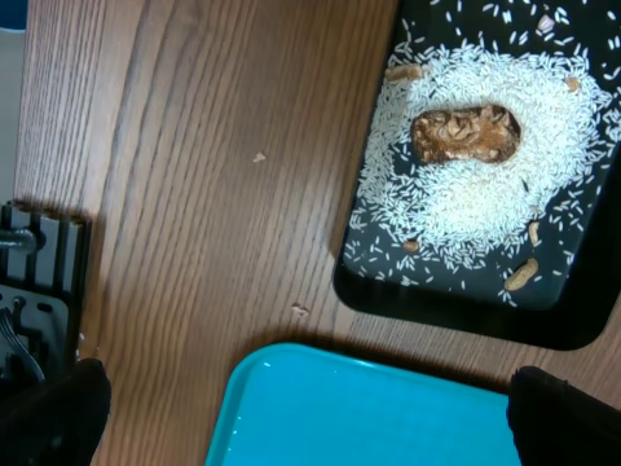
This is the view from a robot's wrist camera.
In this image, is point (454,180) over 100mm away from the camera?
Yes
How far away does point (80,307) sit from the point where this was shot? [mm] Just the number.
319
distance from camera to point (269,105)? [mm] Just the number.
279
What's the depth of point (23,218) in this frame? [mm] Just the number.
287
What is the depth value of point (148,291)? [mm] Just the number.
318
